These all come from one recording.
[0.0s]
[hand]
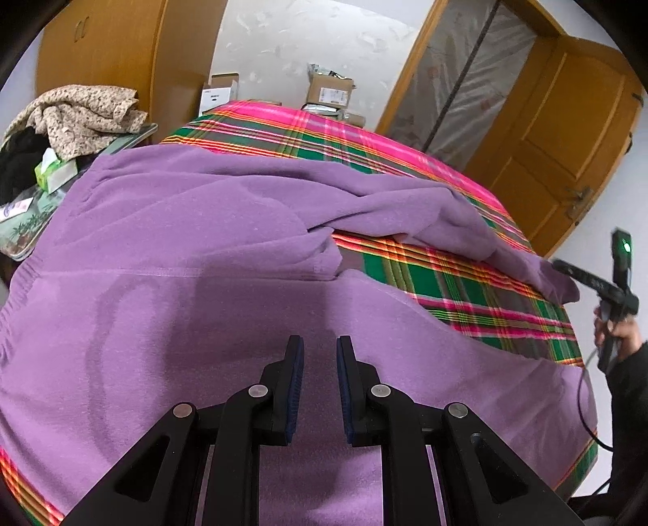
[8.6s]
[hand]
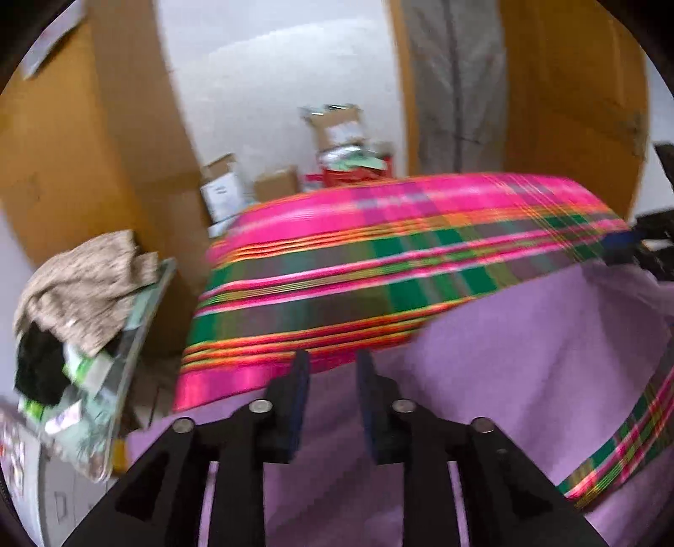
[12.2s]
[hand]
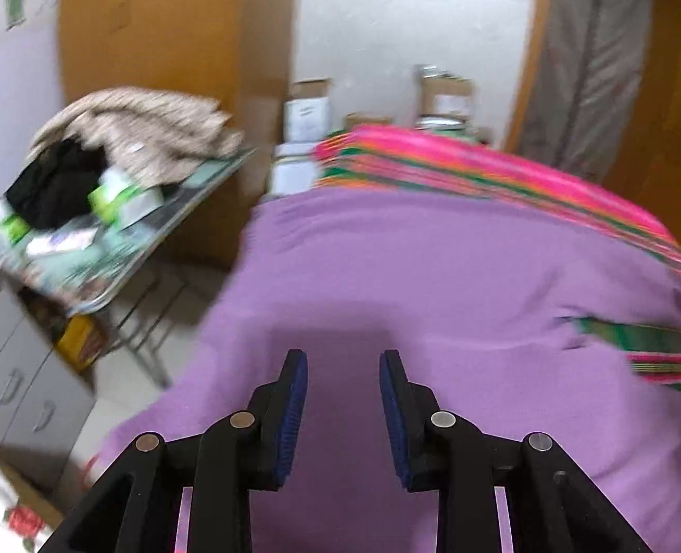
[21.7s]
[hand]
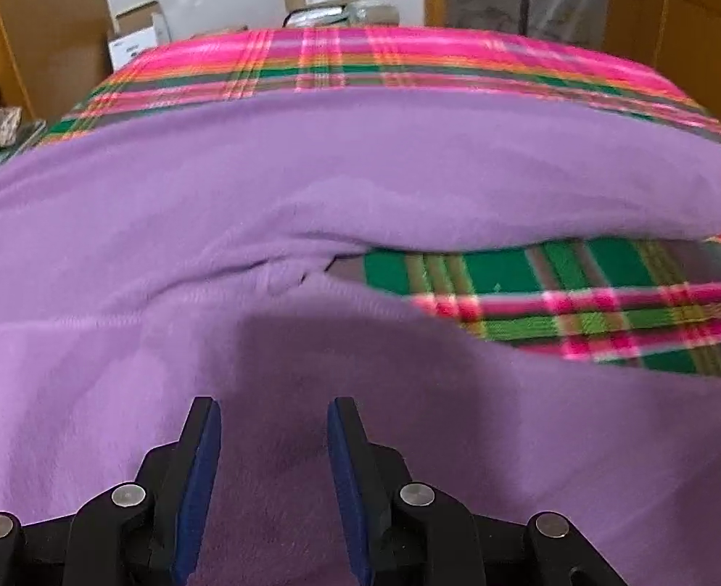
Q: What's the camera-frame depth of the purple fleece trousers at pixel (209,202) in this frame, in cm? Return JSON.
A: {"estimate_cm": 21.3}
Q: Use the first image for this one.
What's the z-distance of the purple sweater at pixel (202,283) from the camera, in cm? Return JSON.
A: {"estimate_cm": 13.7}
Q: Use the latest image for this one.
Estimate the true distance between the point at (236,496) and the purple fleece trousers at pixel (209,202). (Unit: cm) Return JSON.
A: {"estimate_cm": 14.6}
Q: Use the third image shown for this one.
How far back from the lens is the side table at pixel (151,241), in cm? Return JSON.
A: {"estimate_cm": 46.6}
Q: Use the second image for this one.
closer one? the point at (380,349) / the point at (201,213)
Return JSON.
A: {"estimate": "point at (380,349)"}
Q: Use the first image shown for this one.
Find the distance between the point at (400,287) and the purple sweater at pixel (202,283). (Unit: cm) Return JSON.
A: {"estimate_cm": 16.0}
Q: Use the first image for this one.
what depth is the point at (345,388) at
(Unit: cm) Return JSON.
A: {"estimate_cm": 8.2}
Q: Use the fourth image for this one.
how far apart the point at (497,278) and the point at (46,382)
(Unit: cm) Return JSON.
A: {"estimate_cm": 20.1}
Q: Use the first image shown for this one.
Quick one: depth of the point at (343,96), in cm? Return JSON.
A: {"estimate_cm": 94.1}
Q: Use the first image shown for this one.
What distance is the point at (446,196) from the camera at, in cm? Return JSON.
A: {"estimate_cm": 22.9}
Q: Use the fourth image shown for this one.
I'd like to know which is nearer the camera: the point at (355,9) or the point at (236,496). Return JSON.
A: {"estimate": "point at (236,496)"}
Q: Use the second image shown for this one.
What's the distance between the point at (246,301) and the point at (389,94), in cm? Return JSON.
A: {"estimate_cm": 113.1}
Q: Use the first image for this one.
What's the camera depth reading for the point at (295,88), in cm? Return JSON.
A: {"estimate_cm": 99.0}
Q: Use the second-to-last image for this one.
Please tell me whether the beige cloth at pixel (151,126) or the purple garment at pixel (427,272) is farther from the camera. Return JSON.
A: {"estimate": "beige cloth"}
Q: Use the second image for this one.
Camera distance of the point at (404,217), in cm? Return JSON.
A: {"estimate_cm": 32.8}
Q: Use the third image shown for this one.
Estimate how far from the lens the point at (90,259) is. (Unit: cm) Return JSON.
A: {"estimate_cm": 41.7}
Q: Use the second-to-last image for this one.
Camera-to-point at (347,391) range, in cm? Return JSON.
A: {"estimate_cm": 16.4}
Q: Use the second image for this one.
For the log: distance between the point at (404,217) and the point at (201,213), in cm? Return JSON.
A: {"estimate_cm": 97.5}
